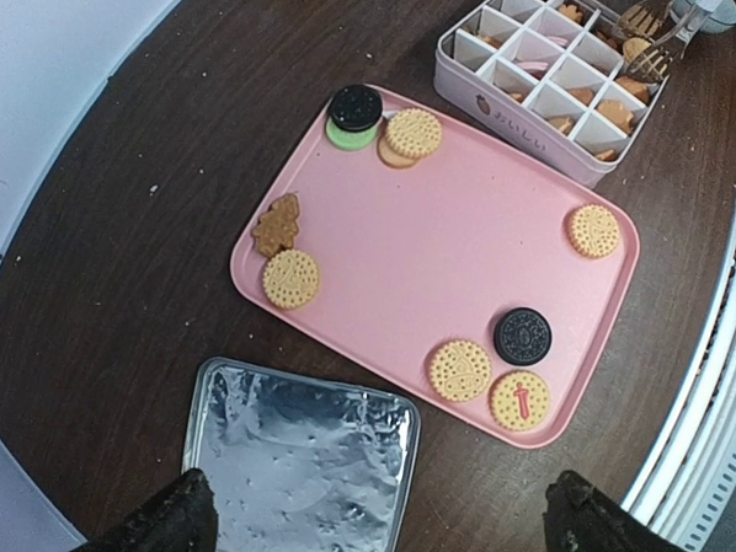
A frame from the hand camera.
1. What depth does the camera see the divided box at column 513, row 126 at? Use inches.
~12.7 inches.
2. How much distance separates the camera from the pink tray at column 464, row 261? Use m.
~0.327 metres.
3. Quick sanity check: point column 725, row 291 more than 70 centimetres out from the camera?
Nope.
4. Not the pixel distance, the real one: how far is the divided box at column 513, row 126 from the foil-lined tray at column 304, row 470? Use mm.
~335 millimetres.
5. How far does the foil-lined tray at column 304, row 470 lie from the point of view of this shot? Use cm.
~30.7 centimetres.
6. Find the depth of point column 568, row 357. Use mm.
~305 millimetres.
